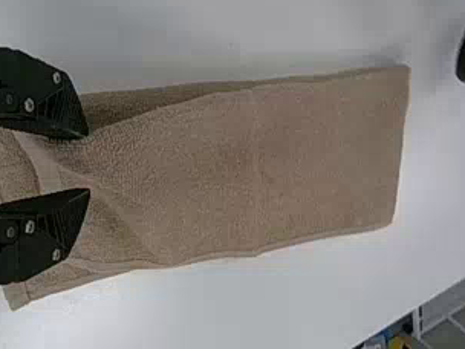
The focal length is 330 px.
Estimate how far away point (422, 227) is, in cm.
44.4
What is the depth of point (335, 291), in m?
0.427
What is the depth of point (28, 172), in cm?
24.5
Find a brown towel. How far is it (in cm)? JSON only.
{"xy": [243, 169], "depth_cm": 29.8}
